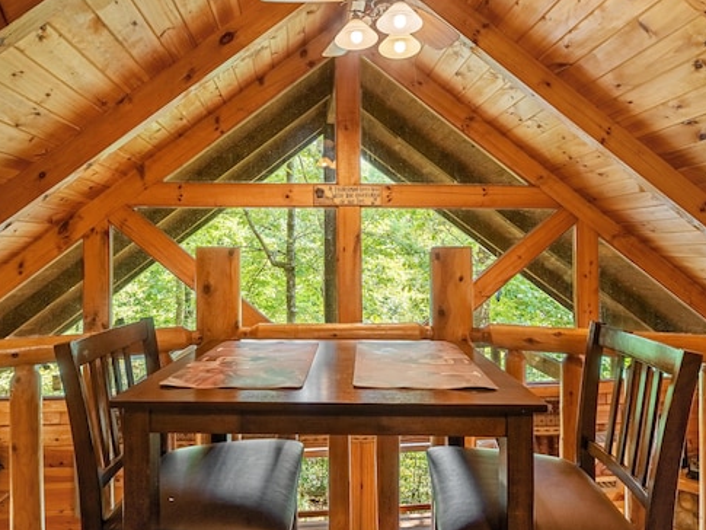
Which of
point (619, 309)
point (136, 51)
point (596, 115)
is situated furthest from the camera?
point (619, 309)

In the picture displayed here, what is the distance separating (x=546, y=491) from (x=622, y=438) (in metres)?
0.23

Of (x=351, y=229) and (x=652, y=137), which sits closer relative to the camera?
(x=652, y=137)

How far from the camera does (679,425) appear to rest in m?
0.95

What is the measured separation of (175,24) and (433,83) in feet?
6.88

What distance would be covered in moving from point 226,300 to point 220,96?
2373mm

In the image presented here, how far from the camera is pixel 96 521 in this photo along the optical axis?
1004mm

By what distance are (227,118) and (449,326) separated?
8.95 feet

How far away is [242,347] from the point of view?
1.42 metres

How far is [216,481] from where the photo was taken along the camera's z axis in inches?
44.5

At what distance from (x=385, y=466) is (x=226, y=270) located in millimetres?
849

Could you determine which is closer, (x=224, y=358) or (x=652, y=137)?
(x=224, y=358)

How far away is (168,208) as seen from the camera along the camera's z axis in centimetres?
381

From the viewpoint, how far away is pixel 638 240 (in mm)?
3902

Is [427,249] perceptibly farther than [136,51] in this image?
Yes

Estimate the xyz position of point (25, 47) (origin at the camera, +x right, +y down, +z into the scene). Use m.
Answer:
(-1.30, -0.86, 1.96)

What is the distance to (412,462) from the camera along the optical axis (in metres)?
4.12

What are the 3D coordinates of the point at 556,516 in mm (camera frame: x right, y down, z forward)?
(425, 525, 1028)

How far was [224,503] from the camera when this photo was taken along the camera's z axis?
3.43ft

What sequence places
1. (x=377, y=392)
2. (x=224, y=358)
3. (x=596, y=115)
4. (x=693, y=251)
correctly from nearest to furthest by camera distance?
(x=377, y=392) < (x=224, y=358) < (x=596, y=115) < (x=693, y=251)

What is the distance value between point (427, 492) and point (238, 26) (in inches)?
145

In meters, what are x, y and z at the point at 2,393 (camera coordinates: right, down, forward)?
(-2.63, 0.97, 3.63)

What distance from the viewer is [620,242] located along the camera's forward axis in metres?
3.93
